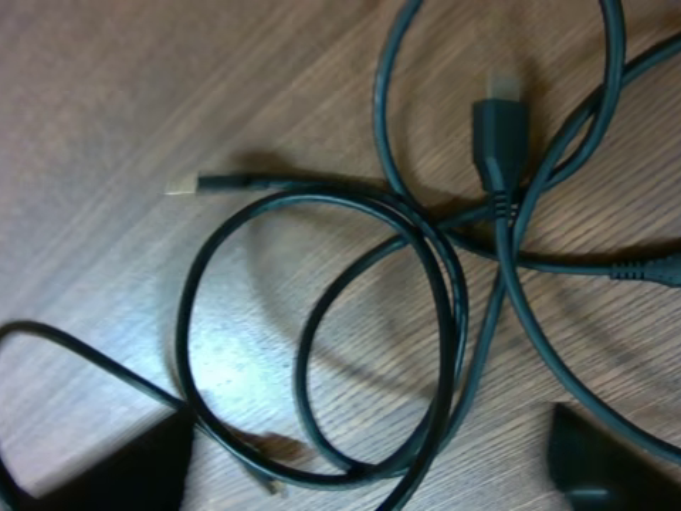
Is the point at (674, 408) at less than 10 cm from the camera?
No.
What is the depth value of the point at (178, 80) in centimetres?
Approx. 22.6 cm.
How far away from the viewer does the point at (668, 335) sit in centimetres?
Approx. 17.0 cm.
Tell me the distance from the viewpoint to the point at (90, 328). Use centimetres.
Approx. 26.4 cm.
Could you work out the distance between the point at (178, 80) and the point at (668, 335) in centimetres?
Approx. 24.3 cm.
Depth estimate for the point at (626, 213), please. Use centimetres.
Approx. 17.0 cm.
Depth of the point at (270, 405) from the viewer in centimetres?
Approx. 23.3 cm.
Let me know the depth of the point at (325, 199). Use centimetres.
Approx. 19.7 cm.
